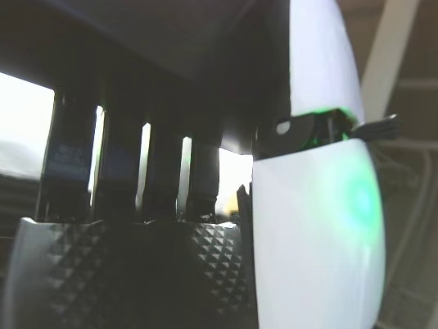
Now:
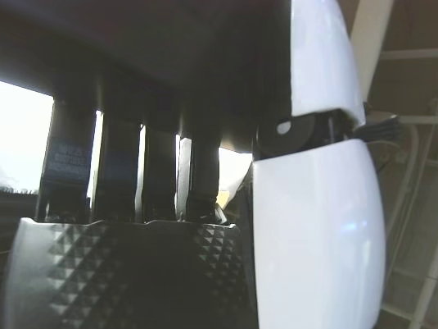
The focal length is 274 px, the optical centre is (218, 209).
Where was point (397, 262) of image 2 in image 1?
[406, 285]
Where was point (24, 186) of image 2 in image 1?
hidden
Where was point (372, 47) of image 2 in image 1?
[388, 75]
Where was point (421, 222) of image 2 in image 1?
[431, 246]
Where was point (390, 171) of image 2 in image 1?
[402, 194]
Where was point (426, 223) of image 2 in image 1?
[436, 247]
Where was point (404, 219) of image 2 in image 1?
[414, 242]
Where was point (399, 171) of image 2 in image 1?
[411, 194]
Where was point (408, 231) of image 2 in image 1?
[418, 255]
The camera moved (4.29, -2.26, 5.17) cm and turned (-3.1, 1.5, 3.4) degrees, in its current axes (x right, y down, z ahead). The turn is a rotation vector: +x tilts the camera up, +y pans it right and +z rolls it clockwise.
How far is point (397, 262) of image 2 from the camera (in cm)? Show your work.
Match in image 1: (406, 285)
Lens distortion: too large to triangulate
Estimated depth ≈ 202.3 cm
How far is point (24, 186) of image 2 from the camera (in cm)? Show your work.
Match in image 1: hidden, so can't triangulate
Estimated depth ≈ 36.5 cm
